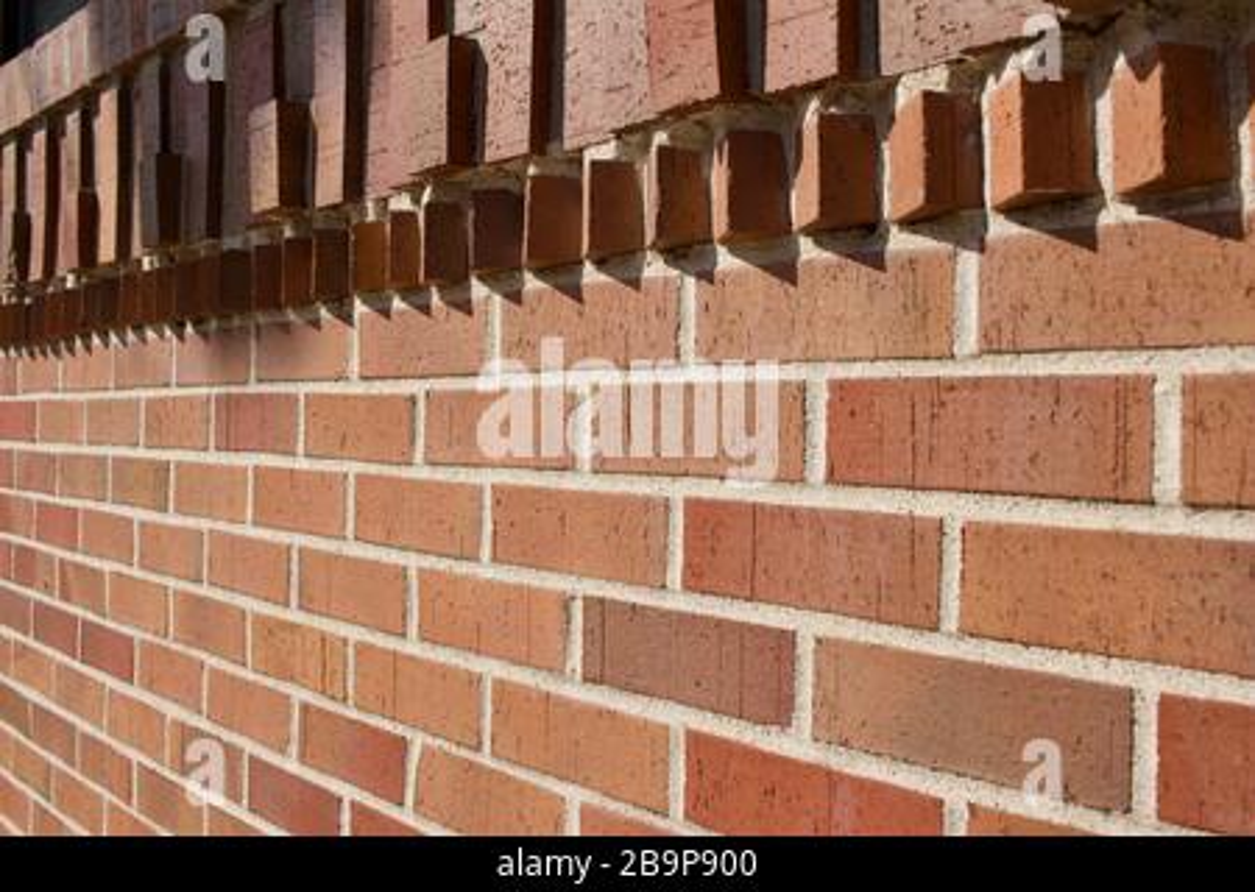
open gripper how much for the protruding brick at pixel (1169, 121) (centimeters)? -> 5.2 cm.
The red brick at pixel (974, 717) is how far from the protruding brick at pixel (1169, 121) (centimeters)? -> 31.1 cm.
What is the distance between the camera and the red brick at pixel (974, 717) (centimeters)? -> 122.2 cm.
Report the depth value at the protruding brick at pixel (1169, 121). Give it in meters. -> 1.116 m.
